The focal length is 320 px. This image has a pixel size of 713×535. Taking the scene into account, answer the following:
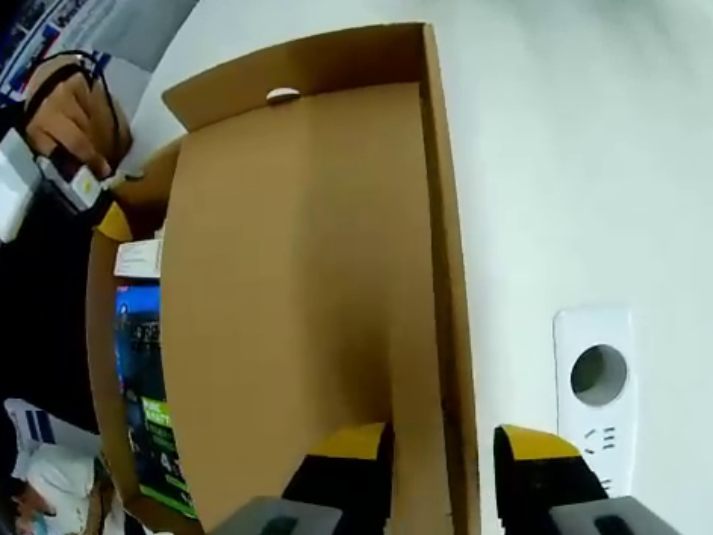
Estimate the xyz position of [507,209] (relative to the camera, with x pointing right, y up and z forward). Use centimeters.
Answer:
(9.7, 3.9, 18.9)

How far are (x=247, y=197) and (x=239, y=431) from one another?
115mm

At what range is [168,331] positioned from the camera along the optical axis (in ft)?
0.504

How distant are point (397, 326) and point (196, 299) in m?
0.105

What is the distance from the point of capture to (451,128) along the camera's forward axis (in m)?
0.213

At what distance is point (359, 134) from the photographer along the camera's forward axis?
148 mm

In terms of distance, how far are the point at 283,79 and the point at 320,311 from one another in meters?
0.121

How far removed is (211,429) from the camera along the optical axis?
0.140 meters

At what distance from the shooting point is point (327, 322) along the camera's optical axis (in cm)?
13.6

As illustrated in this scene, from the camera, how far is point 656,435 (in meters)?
0.122

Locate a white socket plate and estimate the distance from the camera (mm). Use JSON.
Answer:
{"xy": [595, 376], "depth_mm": 150}

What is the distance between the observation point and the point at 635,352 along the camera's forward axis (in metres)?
0.142

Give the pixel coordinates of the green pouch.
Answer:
(158, 452)

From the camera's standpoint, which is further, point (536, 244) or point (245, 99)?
point (536, 244)

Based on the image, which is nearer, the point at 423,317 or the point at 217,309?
the point at 423,317

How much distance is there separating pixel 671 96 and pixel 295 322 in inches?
13.75

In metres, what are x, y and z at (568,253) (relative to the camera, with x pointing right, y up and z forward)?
(0.133, 0.010, 0.170)

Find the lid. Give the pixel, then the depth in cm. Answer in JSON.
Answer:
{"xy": [302, 293], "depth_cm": 14.0}

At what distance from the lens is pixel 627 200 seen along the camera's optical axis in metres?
0.158

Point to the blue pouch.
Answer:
[138, 337]
